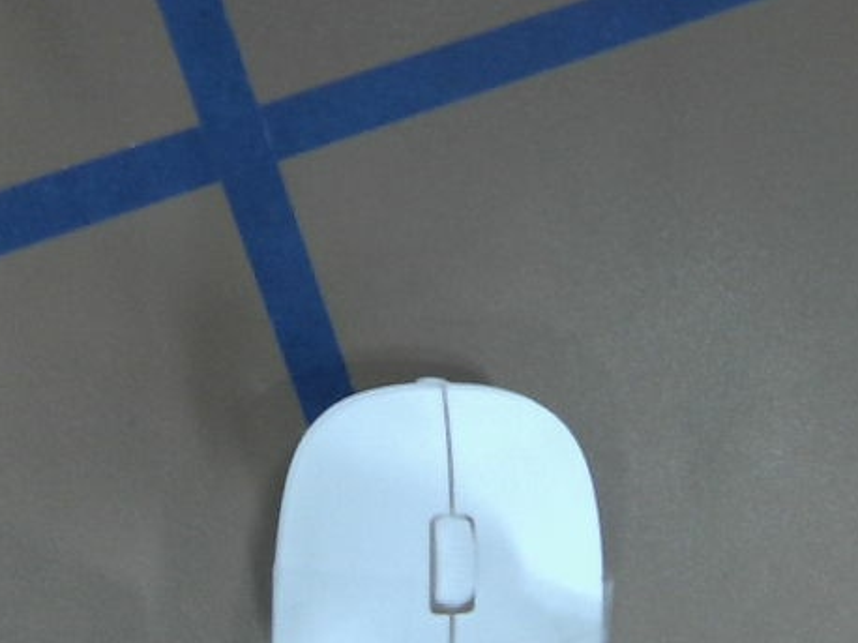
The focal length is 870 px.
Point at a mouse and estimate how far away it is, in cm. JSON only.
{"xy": [437, 557], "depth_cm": 13.4}
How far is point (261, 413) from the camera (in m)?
0.159
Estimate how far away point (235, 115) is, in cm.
15.1
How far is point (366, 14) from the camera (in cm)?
15.2
